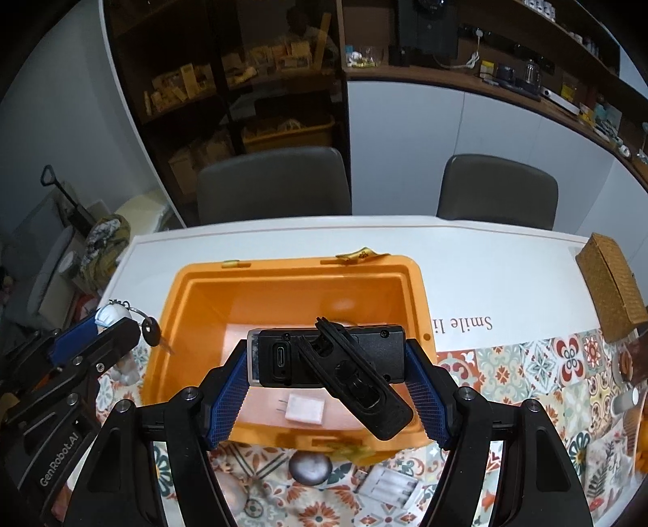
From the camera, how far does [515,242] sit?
0.454 m

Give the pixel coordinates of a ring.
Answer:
(139, 313)

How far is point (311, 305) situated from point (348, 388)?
0.237 metres

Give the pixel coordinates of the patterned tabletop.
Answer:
(539, 365)

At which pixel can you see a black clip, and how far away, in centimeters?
(357,381), 8.9 centimeters

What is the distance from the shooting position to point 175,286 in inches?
10.71

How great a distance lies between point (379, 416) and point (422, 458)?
0.899ft

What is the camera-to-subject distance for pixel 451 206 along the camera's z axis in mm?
487

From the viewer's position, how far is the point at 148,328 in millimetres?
122

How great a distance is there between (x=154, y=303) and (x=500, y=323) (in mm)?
677

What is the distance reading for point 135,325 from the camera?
0.112 meters

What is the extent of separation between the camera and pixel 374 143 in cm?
74.2

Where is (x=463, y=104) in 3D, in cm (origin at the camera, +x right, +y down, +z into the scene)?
(45.1, -58.3, 58.9)

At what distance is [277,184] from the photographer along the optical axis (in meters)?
0.545

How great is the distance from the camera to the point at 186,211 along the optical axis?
1.087 metres

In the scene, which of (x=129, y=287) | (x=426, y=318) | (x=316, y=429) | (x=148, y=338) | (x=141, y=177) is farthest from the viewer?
(x=141, y=177)

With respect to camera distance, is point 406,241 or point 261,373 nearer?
point 261,373

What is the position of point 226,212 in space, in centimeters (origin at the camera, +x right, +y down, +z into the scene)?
(-25.5, -16.7, 57.6)

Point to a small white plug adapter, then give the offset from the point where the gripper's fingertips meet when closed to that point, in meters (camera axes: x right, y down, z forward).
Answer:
[305, 410], offset (-0.029, 0.125, 0.150)

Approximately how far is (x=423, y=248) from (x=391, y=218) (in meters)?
0.100

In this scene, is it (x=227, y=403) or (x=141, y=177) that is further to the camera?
(x=141, y=177)

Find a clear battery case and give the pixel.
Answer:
(387, 487)
